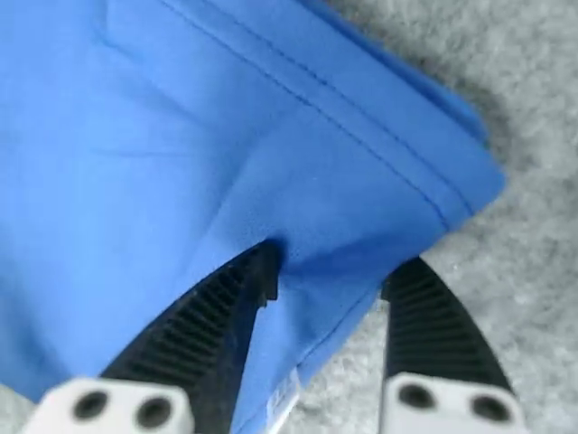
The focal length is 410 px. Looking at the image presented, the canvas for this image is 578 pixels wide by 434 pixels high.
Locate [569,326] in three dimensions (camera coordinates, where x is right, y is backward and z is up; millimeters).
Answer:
(81, -116, -33)

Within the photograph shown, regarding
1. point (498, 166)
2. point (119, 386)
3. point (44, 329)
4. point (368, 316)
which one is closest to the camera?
point (119, 386)

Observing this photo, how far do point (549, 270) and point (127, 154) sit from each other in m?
0.13

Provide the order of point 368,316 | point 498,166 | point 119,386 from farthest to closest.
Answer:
point 368,316, point 498,166, point 119,386

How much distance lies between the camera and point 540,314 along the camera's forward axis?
0.385 feet

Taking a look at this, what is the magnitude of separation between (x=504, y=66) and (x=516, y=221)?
40 millimetres

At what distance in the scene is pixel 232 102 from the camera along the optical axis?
0.377ft

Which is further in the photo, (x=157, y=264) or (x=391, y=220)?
(x=157, y=264)

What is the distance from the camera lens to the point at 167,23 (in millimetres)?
110

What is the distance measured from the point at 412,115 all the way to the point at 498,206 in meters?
0.03

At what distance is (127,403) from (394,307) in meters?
0.06

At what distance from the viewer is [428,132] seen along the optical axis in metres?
0.10

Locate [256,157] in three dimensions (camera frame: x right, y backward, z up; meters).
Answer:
(-0.008, -0.120, 0.016)

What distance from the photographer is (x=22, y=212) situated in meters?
0.15

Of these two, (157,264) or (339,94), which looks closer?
(339,94)

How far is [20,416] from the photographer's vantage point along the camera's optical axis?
0.21 m

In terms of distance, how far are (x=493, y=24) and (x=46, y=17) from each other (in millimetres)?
119

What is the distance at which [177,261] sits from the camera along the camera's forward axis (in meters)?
0.14

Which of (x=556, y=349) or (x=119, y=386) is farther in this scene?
(x=556, y=349)

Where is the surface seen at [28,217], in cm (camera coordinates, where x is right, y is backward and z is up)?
(-9.1, -14.6, -0.2)

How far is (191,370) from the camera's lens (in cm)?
8.5

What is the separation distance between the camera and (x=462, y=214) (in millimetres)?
108

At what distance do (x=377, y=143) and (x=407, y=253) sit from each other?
32 millimetres
